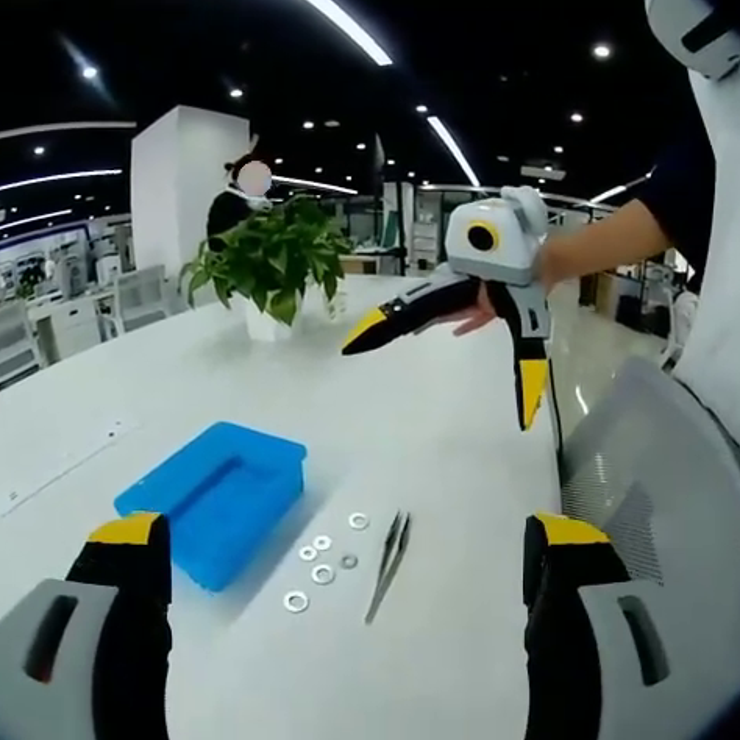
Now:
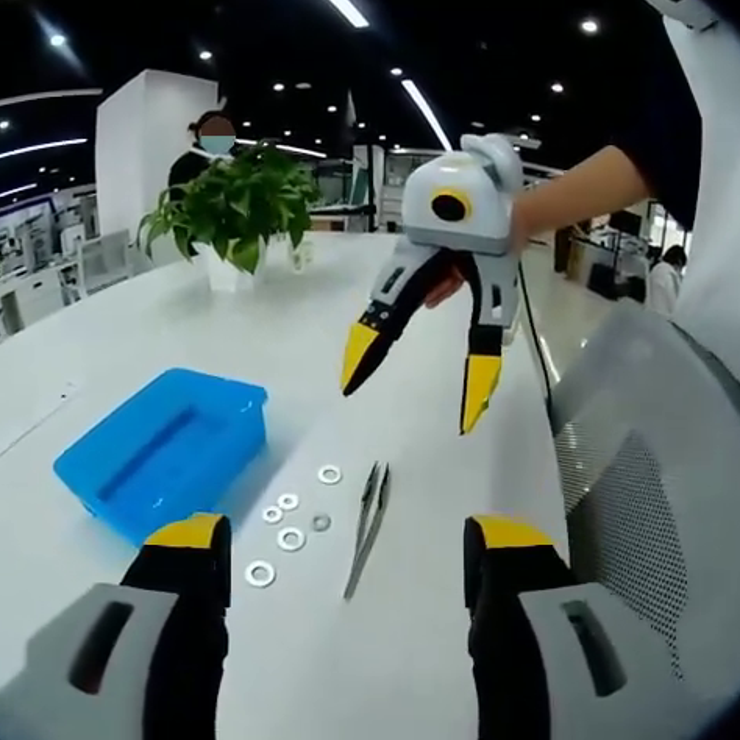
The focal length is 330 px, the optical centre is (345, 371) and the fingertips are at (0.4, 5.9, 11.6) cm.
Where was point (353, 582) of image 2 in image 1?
[373, 610]
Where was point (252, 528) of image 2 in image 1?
[289, 564]
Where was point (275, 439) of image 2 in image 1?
[312, 489]
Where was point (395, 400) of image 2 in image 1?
[421, 454]
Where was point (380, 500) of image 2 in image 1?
[400, 543]
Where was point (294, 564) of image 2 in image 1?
[325, 595]
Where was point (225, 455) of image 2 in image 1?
[268, 503]
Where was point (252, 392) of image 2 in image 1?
[293, 449]
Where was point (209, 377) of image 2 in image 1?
[254, 432]
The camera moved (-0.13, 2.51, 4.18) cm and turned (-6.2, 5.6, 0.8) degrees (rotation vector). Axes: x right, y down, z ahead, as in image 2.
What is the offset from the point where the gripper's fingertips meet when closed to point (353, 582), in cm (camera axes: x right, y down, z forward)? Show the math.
Same point in image 1: (373, 610)
Lens distortion: too large to triangulate
Estimated depth ≈ 17.9 cm
Right of the camera ≈ 0.5 cm
Down from the camera ≈ 13.5 cm
From the fingertips = (right, down, depth) - fingertips = (0.5, 13.5, 17.9) - (0.4, 5.9, 11.6) = (0.1, 7.6, 6.3) cm
If I closed now, would that point be between the fingertips? no
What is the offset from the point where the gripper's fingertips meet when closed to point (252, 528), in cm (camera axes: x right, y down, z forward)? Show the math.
Same point in image 1: (289, 564)
Lens distortion: too large to triangulate
Estimated depth ≈ 21.3 cm
Right of the camera ≈ -6.8 cm
Down from the camera ≈ 11.4 cm
From the fingertips = (right, down, depth) - fingertips = (-6.8, 11.4, 21.3) - (0.4, 5.9, 11.6) = (-7.2, 5.5, 9.7) cm
If I closed now, would that point be between the fingertips? no
